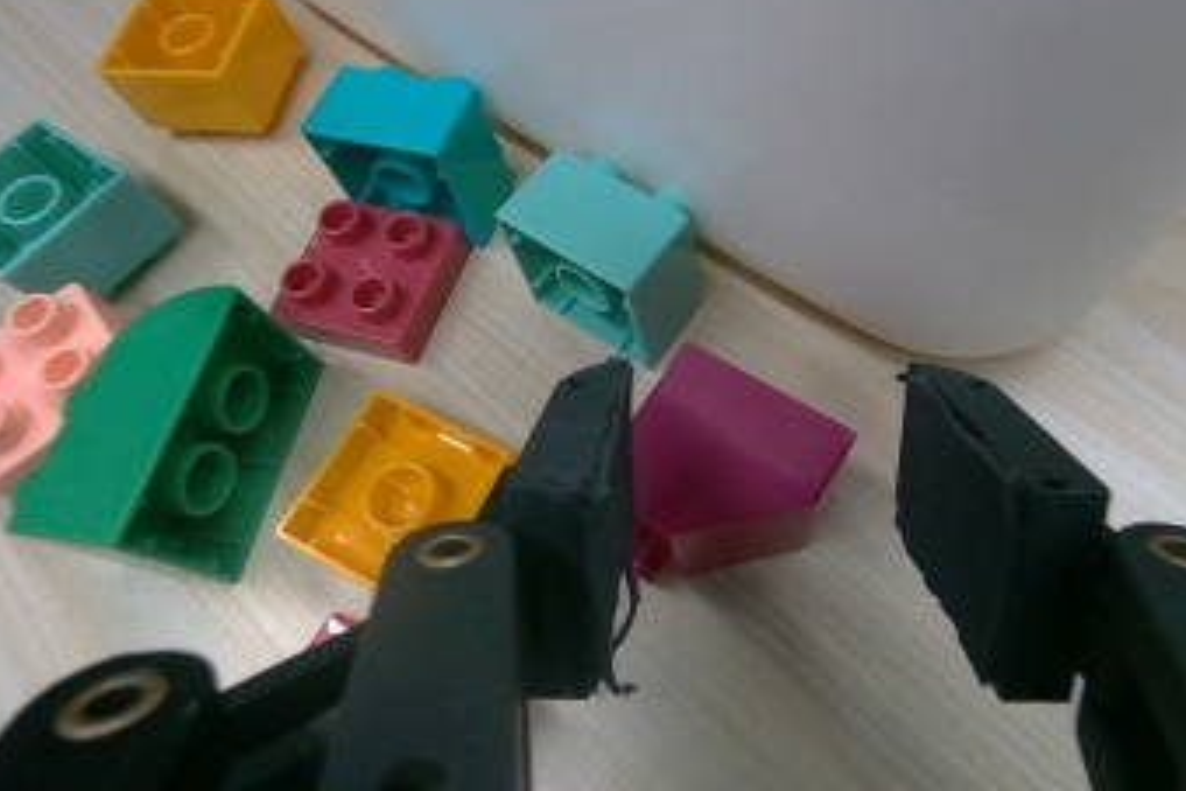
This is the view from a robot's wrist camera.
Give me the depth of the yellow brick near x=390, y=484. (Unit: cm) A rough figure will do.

14 cm

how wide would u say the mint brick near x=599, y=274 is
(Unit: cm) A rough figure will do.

4 cm

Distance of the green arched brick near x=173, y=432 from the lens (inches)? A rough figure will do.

5 in

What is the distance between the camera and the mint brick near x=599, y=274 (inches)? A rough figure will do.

5 in

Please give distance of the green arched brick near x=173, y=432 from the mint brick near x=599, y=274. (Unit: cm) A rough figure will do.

7 cm

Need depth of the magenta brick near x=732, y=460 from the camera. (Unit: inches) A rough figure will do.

4 in

